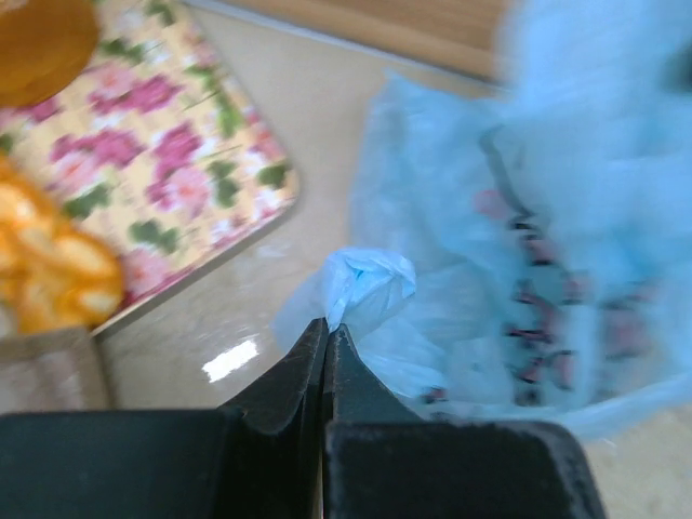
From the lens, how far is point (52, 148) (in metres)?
0.30

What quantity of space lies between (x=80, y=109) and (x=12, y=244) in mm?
114

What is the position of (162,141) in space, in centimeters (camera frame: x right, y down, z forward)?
(-13.9, -8.9, 30.6)

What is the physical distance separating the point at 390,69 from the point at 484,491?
33.3cm

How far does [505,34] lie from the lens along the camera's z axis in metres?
0.32

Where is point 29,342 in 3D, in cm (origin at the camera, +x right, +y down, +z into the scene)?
(-18.3, 4.5, 23.6)

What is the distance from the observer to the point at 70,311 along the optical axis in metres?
0.26

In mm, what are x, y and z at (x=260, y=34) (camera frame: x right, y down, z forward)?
(-73, -179, 327)

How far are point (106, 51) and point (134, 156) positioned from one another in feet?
0.30

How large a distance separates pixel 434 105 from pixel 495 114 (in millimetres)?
41

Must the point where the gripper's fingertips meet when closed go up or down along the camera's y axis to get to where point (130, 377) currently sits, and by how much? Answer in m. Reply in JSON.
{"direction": "down", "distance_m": 0.052}

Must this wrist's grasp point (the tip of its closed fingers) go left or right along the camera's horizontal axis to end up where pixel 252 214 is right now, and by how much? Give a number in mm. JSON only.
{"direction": "left", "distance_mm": 63}

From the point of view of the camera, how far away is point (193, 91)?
0.31 metres

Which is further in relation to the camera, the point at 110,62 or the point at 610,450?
the point at 110,62

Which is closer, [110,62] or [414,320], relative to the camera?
[414,320]

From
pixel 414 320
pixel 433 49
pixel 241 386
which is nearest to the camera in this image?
pixel 241 386

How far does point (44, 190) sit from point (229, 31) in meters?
0.18

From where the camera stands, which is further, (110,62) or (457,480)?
(110,62)

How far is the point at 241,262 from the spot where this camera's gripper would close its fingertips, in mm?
164

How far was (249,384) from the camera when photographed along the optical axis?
9.0cm

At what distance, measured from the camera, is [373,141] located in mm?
293

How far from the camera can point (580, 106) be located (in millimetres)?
198

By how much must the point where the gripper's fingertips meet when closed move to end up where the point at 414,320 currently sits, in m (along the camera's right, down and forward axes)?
(0.045, 0.010, 0.105)

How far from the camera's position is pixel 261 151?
0.31 metres

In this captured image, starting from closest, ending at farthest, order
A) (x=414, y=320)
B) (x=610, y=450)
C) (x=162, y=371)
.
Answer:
(x=610, y=450) → (x=414, y=320) → (x=162, y=371)

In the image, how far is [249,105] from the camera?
1.036 ft

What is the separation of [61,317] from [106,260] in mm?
43
